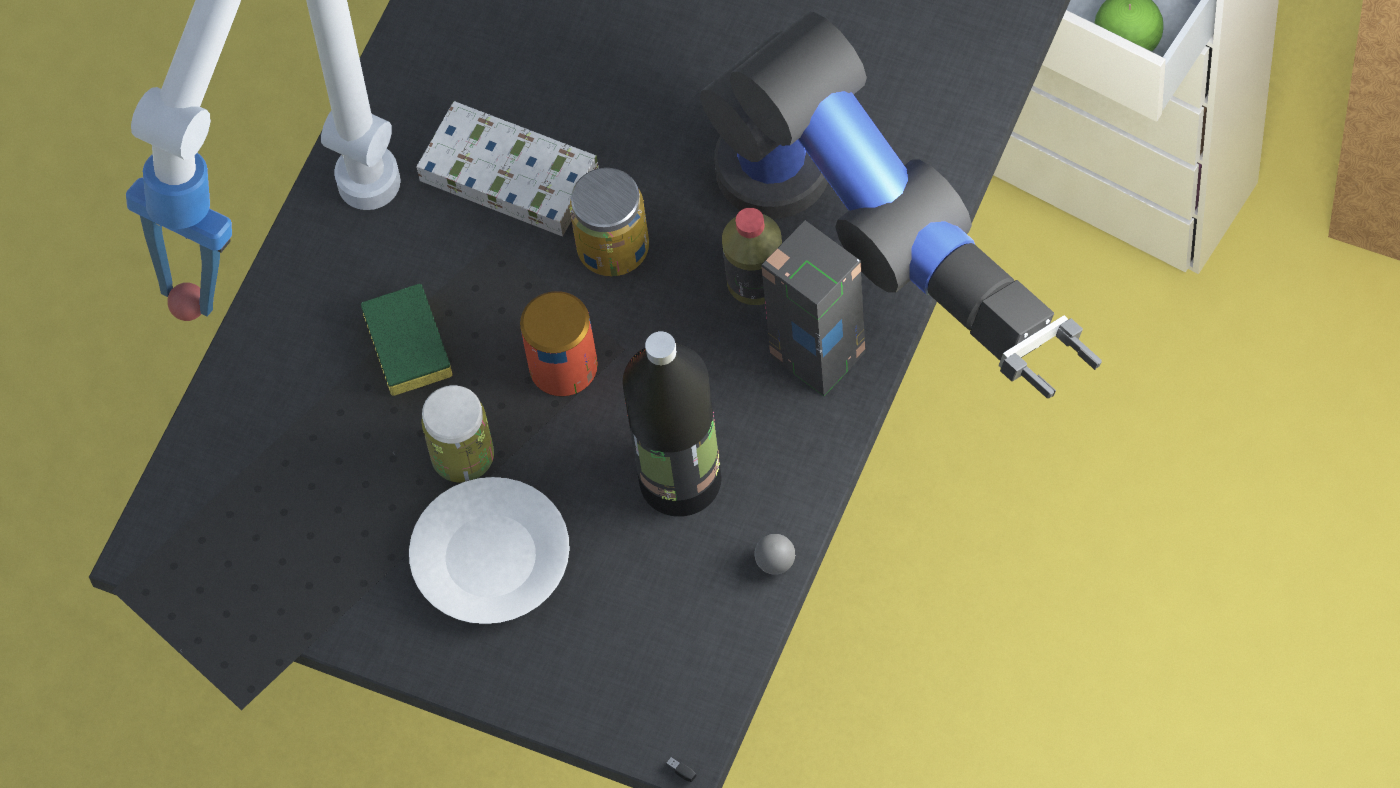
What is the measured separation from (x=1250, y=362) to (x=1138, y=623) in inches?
15.66

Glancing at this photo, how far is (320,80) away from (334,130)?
1183 mm

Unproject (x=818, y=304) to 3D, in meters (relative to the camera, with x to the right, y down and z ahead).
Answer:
(0.122, -0.092, 4.387)

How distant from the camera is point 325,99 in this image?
576.0 centimetres

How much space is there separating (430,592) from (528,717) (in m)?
0.173

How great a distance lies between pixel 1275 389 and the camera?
547.7 centimetres

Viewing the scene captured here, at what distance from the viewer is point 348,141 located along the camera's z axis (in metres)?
4.602

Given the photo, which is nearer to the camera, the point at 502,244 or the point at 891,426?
the point at 502,244

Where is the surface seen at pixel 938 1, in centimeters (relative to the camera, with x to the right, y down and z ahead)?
(26.8, -44.2, 478.7)

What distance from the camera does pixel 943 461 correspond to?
5459 millimetres

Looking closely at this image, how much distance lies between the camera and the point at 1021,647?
5.336 m

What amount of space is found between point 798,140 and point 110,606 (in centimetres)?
140.8

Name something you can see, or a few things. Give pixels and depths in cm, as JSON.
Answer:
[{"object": "bottle", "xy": [748, 253], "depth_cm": 453.8}, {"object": "plate", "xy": [489, 550], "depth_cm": 450.8}]

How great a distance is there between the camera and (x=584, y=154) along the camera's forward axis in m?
4.686

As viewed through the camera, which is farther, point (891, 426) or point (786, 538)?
point (891, 426)

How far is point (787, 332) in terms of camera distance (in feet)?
14.779

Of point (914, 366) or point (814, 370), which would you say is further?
point (914, 366)

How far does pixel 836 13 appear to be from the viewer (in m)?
4.788
